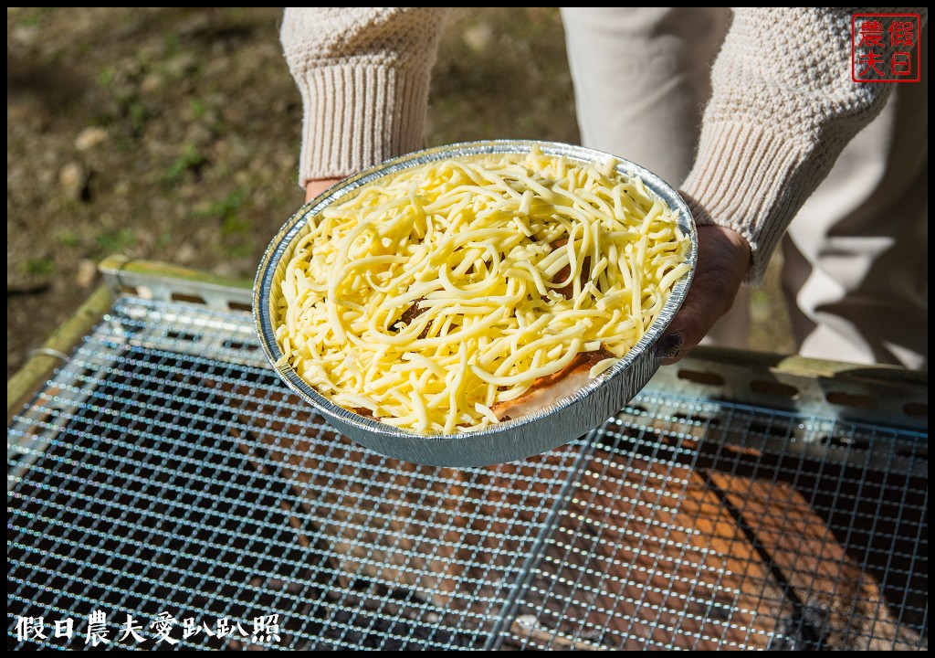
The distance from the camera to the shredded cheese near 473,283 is 26.8 inches.
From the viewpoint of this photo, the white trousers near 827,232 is 38.7 inches away.
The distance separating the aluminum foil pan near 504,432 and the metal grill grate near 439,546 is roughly 9.6 inches.
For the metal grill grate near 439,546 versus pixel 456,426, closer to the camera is pixel 456,426.
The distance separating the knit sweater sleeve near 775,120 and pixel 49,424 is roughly 18.7 inches.
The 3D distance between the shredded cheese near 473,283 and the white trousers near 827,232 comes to 15.7 inches.
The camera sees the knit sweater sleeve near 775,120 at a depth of 30.3 inches.
